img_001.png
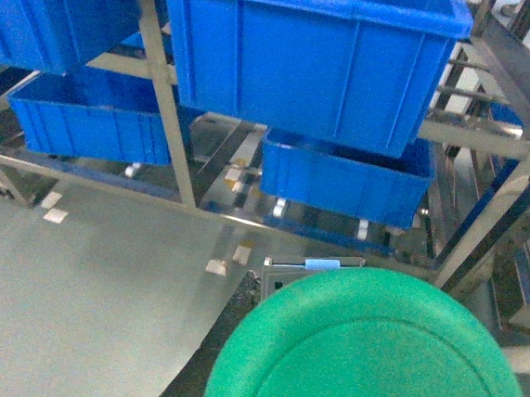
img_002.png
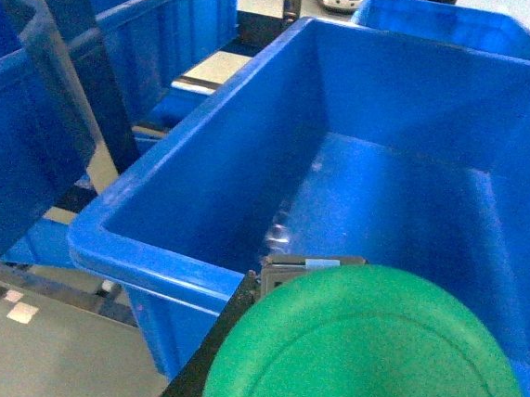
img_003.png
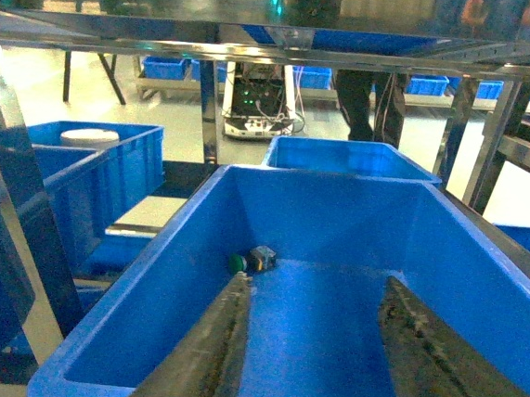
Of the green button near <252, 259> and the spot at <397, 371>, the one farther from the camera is the green button near <252, 259>.
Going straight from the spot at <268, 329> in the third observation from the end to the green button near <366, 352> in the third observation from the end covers twenty-one millimetres.
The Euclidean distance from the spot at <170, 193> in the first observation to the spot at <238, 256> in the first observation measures three hundred nineteen millimetres.
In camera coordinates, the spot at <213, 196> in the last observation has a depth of five hundred twenty-eight millimetres.
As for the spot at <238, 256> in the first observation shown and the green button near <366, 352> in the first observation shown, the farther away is the spot at <238, 256> in the first observation shown.
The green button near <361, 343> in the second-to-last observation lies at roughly sixty-five millimetres from the camera.
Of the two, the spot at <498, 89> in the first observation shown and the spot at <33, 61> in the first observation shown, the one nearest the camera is the spot at <33, 61> in the first observation shown.
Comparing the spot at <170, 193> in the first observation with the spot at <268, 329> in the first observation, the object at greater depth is the spot at <170, 193> in the first observation.
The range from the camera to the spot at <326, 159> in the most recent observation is one thousand seventy-six millimetres.
